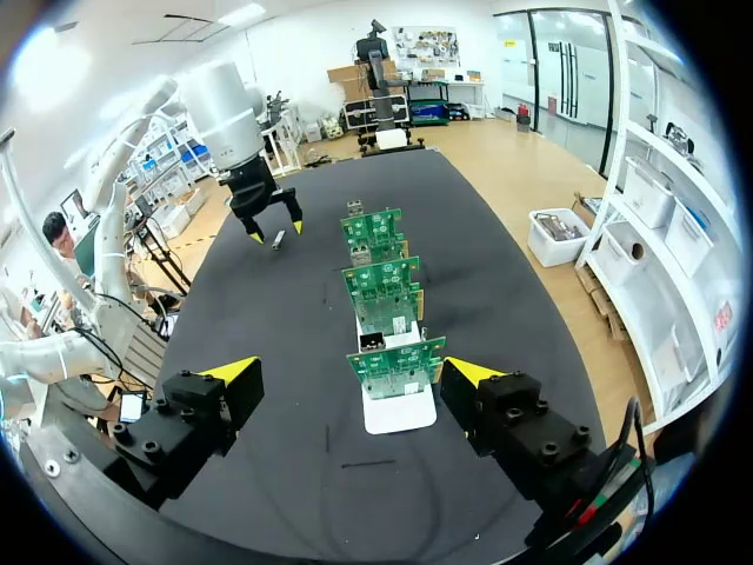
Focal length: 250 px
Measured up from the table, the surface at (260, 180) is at 15.0 cm.
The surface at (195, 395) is 23.1 cm above the table.
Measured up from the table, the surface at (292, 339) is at 0.0 cm.
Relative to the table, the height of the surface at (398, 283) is 11.6 cm.
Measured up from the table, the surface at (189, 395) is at 23.1 cm.
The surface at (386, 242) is 10.4 cm above the table.
